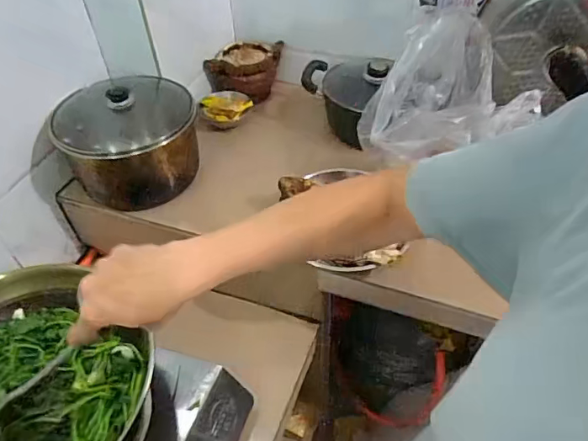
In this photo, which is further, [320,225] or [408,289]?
[408,289]

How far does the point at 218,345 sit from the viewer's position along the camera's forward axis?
2.762 ft

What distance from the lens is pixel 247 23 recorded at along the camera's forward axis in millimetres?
1064

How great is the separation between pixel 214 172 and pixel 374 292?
36.2cm

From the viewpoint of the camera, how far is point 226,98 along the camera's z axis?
3.316 ft

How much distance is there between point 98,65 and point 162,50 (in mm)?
118

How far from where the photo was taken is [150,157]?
0.79 meters

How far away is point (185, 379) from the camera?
673 mm

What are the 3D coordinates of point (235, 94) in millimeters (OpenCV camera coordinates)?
(-119, -259, 1019)

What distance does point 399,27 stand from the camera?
41.17 inches

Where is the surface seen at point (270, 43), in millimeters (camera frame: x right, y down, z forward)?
(-50, -379, 1056)

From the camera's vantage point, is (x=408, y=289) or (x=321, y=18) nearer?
(x=408, y=289)

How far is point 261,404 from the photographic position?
2.715 ft

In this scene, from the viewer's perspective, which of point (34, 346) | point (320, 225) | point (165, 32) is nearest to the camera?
point (320, 225)

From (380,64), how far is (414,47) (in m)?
0.13

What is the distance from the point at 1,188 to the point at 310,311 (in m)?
0.54

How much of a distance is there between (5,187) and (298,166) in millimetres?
484

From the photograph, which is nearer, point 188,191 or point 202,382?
point 202,382

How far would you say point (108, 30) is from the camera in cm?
87.3

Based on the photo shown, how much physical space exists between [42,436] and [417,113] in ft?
2.18

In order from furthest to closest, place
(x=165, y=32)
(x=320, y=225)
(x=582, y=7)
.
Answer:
(x=165, y=32) → (x=582, y=7) → (x=320, y=225)

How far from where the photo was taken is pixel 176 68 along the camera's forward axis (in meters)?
0.96

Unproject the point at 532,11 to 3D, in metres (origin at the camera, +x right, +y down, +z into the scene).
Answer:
(0.387, -0.339, 0.788)
